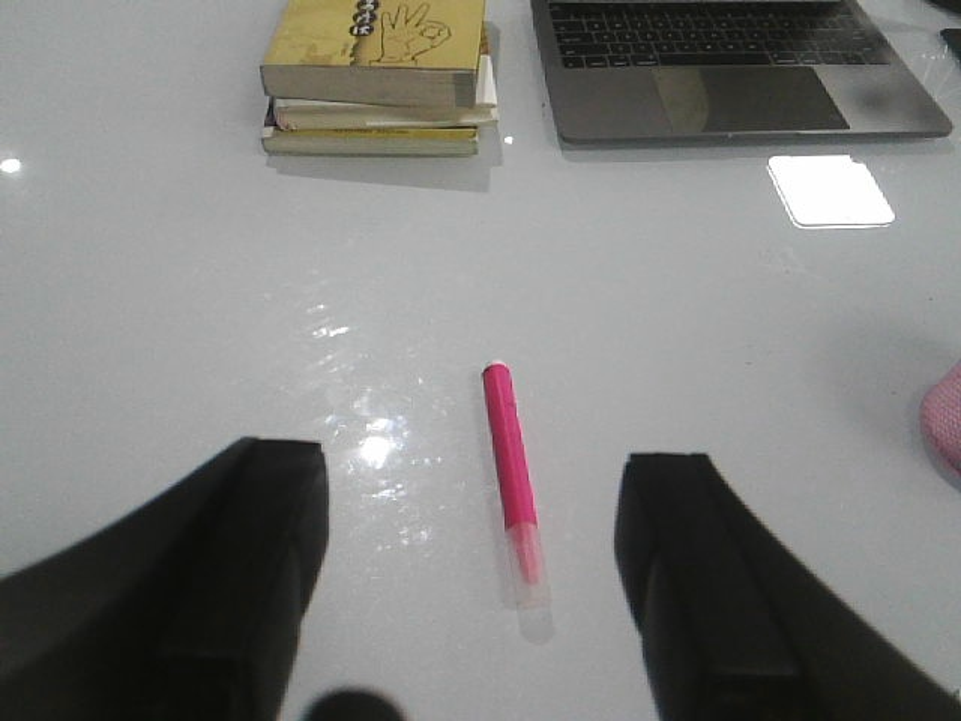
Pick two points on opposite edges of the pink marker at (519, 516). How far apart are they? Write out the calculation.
Actual span ≈ 12.7 cm
Edges: (495, 362), (534, 605)
Span in the image = √((534 − 495)² + (605 − 362)²) = 246 px
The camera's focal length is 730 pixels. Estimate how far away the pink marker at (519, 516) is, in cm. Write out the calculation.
Distance = focal length × actual span ÷ span in the image = 730 × 12.7 ÷ 246 = 37.7 cm
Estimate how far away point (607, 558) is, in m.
0.352
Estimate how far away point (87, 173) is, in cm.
51.1
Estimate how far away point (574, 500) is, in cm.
36.9
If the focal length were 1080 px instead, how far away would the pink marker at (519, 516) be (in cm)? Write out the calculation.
Distance = focal length × actual span ÷ span in the image = 1080 × 12.7 ÷ 246 = 55.8 cm
